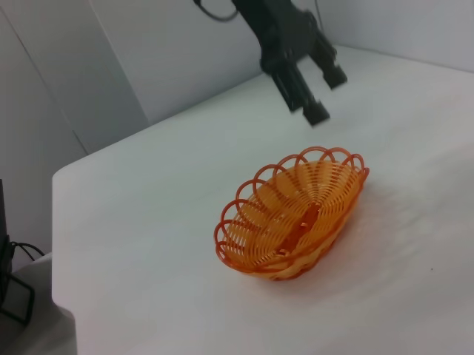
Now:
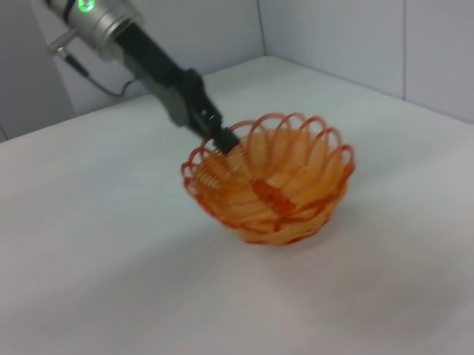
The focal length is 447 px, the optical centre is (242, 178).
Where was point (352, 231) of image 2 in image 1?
[440, 214]
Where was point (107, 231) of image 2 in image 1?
[193, 230]
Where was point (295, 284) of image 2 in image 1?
[385, 271]
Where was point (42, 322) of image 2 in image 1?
[145, 318]
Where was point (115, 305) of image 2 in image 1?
[210, 299]
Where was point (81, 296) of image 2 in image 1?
[178, 292]
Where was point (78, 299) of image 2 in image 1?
[175, 294]
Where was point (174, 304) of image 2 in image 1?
[266, 295]
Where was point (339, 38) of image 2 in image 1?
[404, 17]
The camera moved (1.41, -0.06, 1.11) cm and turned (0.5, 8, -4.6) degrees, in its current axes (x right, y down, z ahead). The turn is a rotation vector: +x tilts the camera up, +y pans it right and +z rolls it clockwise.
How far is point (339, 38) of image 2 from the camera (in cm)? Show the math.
Match in image 1: (404, 17)
Lens distortion: small
With the camera's turn undone = (404, 17) rotated by (-0.5, -8, 4.6) degrees = (348, 38)
Shift in x = 348 − 339 = 9 px, too small to triangulate
Depth by eye ≈ 69.0 cm
